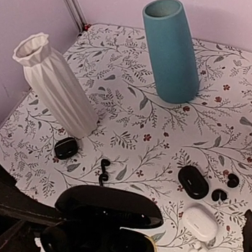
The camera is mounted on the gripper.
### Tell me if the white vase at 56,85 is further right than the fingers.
nope

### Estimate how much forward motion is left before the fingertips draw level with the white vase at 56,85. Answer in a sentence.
The fingertips would draw even with the white vase at 56,85 after a forward move of 32.7 centimeters.

